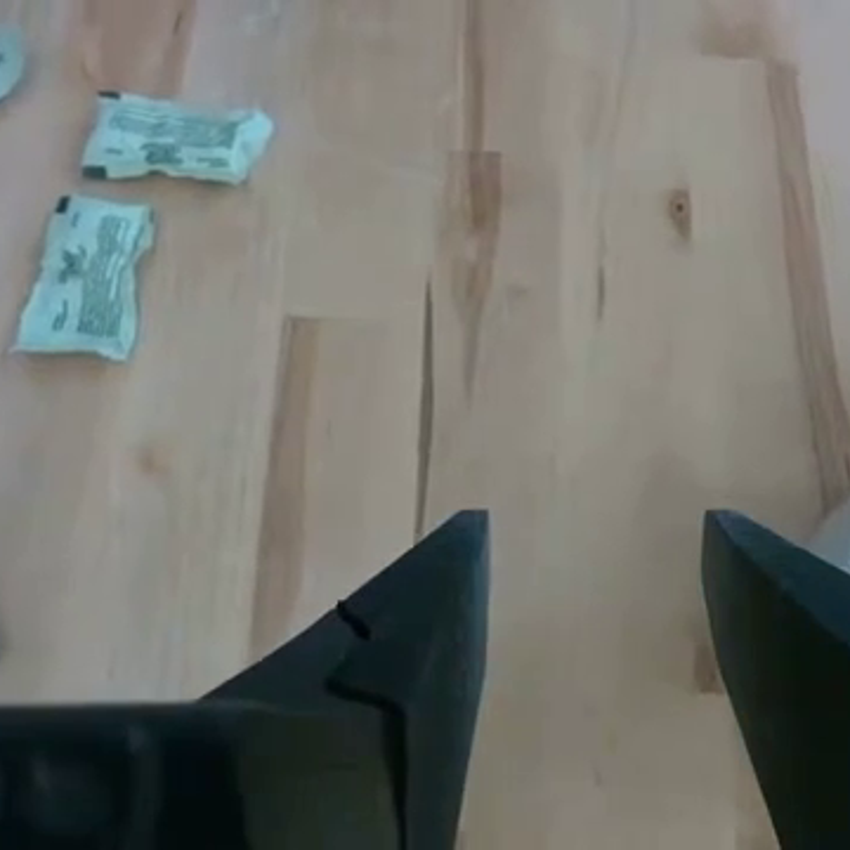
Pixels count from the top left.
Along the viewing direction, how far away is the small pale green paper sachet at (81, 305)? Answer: It's about 9.1 in away.
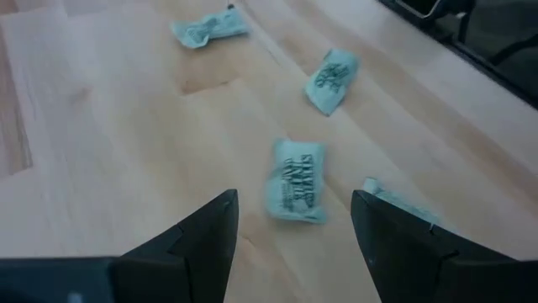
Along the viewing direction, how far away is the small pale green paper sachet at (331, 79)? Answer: It's about 7.5 in away.
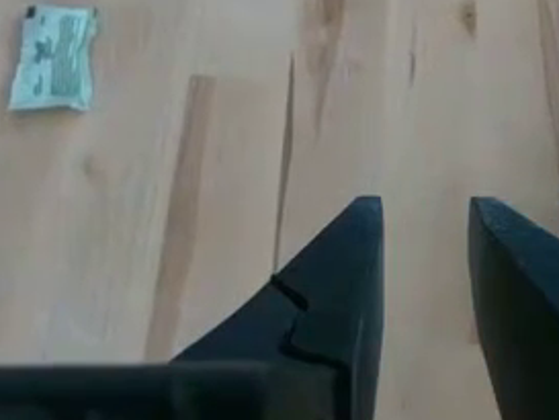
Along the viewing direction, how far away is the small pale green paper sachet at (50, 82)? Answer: It's about 11.2 in away.
